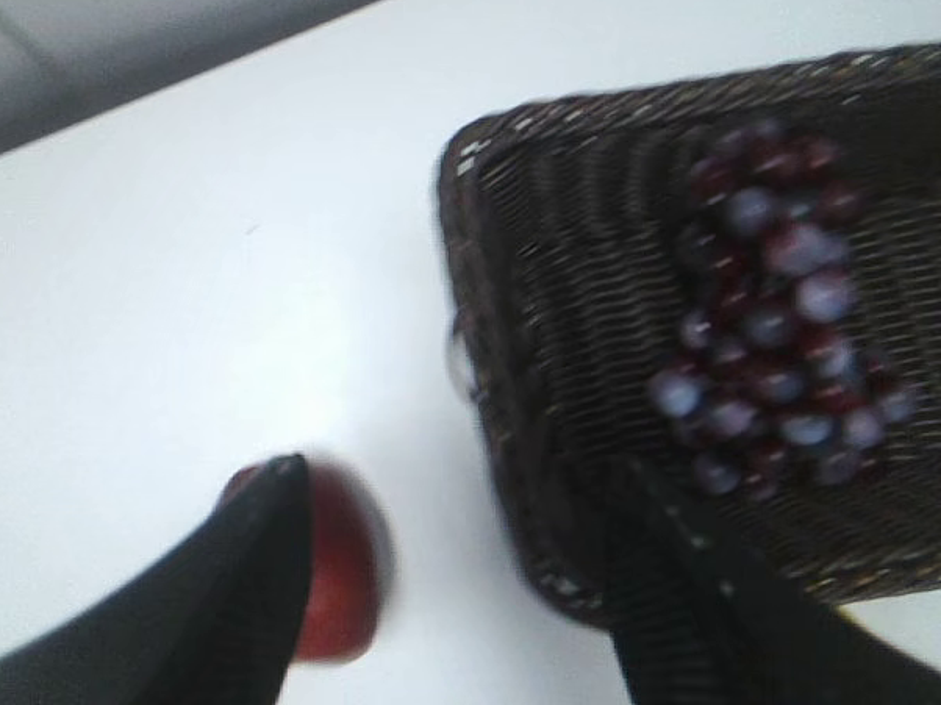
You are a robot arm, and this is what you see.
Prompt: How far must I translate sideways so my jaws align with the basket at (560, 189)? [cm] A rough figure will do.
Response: right by 5

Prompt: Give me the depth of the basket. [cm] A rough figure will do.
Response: 35

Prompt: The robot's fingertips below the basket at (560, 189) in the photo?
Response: yes

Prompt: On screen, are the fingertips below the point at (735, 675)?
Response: no

